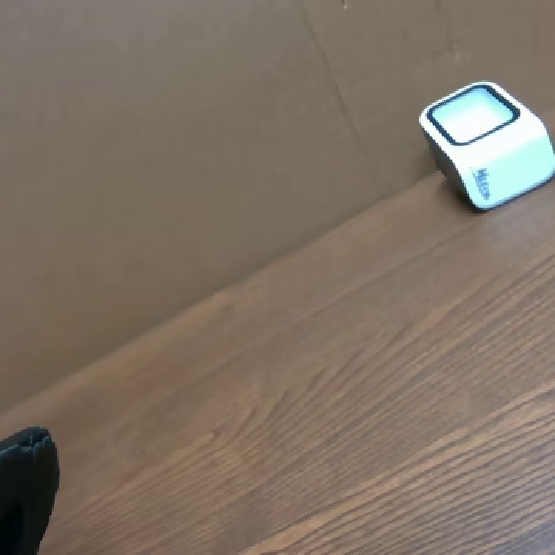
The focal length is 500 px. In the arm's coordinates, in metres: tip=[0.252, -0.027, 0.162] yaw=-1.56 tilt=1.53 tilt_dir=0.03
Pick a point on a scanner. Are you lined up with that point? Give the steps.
Scanner: pixel (489, 142)
Going straight down, the gripper lands: below the image
Offset right in the image ≈ 0.133 m
Offset up in the image ≈ 0.409 m
Image right, in the arm's axes = (cos(yaw), sin(yaw)) = (cos(-1.56), sin(-1.56)) = (0.011, -1.000)
Image up, in the arm's axes = (-sin(yaw), cos(yaw)) = (1.000, 0.011)
Move = offset right × image right + offset up × image up = 0.133 × (0.011, -1.000) + 0.409 × (1.000, 0.011) = (0.410, -0.129) m
Goal = tip + move = (0.252, -0.027) + (0.410, -0.129) = (0.662, -0.156) m
Distance to move = √(0.410² + (-0.129)²) = 0.430 m
Lined up (within 0.02 m)? 0.430 ≥ 0.02, so no
